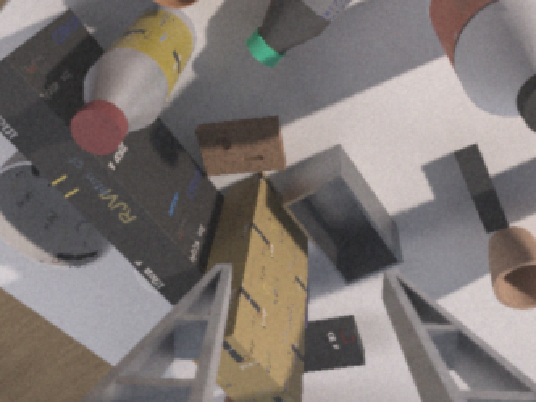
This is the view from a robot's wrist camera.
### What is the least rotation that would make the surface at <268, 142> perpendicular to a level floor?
90°

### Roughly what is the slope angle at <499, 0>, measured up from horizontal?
90°

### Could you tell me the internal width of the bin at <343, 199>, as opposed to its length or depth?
5.3 centimeters

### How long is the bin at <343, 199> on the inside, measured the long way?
10.4 centimeters

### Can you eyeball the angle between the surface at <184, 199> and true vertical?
0°

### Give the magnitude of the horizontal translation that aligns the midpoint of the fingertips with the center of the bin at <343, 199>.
22.1 centimeters

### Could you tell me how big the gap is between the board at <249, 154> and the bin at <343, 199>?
0.9 centimeters

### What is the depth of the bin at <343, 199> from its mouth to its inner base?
5.0 centimeters

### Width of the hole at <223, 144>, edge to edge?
1.4 centimeters

